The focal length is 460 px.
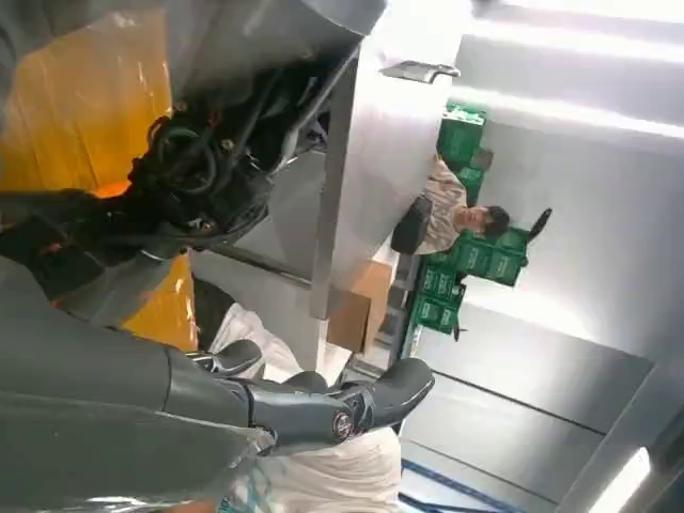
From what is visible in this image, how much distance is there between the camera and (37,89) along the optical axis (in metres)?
0.341

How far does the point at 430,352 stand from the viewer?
14.571 feet

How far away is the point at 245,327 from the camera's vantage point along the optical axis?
109.4 centimetres

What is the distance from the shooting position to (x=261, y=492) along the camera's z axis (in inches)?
36.10

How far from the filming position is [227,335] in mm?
1057

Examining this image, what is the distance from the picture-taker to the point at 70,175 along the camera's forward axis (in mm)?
389

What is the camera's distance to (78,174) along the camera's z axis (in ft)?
1.300

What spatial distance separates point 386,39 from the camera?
104.6cm

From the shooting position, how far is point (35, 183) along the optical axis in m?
0.360
